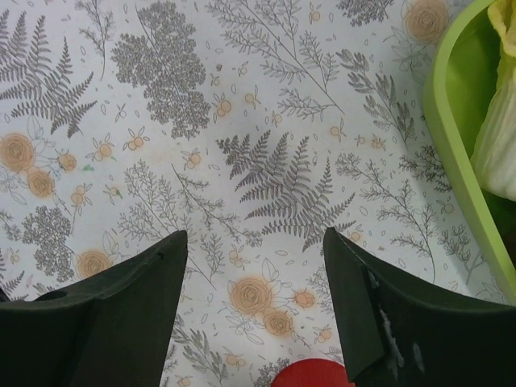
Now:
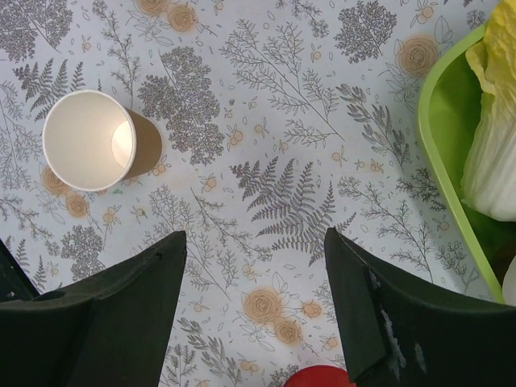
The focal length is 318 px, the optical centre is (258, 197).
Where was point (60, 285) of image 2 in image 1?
[23, 274]
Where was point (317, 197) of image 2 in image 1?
[312, 175]
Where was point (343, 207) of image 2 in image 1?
[341, 187]
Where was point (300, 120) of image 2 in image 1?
[295, 89]
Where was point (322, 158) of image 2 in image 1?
[319, 132]
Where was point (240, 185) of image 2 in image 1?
[228, 162]
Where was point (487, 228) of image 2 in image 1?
[494, 210]
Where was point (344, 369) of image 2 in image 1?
[339, 363]
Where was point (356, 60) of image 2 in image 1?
[359, 23]
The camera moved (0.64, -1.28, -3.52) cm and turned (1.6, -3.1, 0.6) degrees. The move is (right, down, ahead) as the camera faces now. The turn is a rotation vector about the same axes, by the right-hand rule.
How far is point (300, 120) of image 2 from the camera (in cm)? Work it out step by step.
Match in image 1: (295, 89)
Lens distortion: small
Without the rotation = (295, 89) rotated by (-1.6, 3.1, -0.6) degrees = (311, 98)
Shift in y = 98 - 120 = -22 px
Pixels from centre = 98 - 197 = -99 px
Depth = (focal length * move down - pixels from centre * move ahead) / shift = (318 * (-1.28) - (-99) * (-3.52)) / (-22) = (-407.04 - 348.48) / (-22) = -755.52 / (-22) = 34.3 cm
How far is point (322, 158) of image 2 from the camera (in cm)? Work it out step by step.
Match in image 1: (319, 132)
Lens distortion: small
Without the rotation = (319, 132) rotated by (-1.6, 3.1, -0.6) degrees = (336, 140)
Shift in y = 140 - 158 = -18 px
Pixels from centre = 140 - 197 = -57 px
Depth = (focal length * move down - pixels from centre * move ahead) / shift = (318 * (-1.28) - (-57) * (-3.52)) / (-18) = (-407.04 - 200.64) / (-18) = -607.68 / (-18) = 33.8 cm
